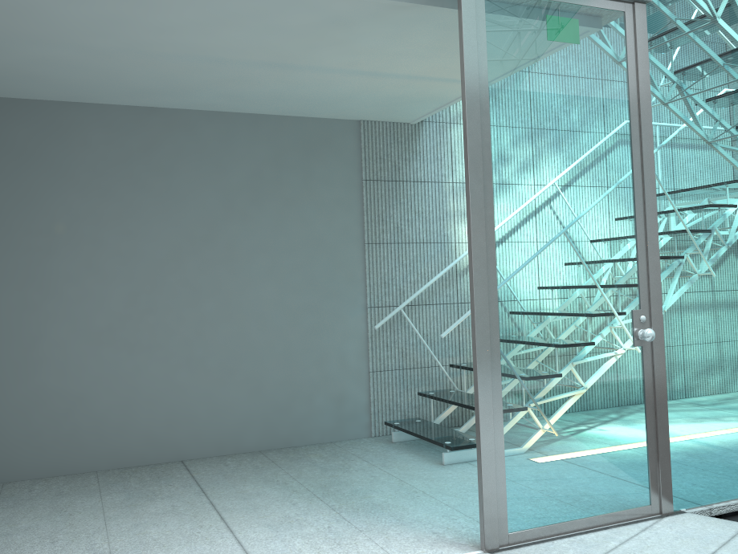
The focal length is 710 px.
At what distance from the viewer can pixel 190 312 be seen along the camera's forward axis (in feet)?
13.3

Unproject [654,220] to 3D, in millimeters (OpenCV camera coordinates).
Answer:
(1138, -226, 2833)

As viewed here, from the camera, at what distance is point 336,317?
4414 mm

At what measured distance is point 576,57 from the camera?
272 cm

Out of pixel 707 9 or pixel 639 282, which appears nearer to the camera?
pixel 639 282

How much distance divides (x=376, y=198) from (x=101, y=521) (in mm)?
2449

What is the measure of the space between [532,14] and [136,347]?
268 cm

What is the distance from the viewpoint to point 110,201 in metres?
3.92

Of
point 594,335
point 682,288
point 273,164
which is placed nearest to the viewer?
point 594,335

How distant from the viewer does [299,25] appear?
112 inches

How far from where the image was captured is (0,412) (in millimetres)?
3686

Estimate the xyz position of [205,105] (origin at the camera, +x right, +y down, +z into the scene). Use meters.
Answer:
(-0.93, -0.98, 4.03)

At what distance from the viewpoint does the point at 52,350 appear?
3.79m

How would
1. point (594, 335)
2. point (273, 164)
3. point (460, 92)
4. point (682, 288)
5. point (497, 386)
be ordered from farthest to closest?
point (273, 164)
point (460, 92)
point (682, 288)
point (594, 335)
point (497, 386)

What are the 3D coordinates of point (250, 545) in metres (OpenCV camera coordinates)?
(-0.44, 0.99, 2.64)

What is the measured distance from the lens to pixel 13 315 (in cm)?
372

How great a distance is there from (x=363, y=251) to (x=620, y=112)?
6.72 ft

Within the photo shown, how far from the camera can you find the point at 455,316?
4.72 meters

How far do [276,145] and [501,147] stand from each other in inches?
80.3

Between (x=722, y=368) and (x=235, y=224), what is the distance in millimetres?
2653

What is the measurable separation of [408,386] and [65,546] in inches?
92.6

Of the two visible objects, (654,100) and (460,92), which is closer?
(654,100)

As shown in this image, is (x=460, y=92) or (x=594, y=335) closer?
(x=594, y=335)
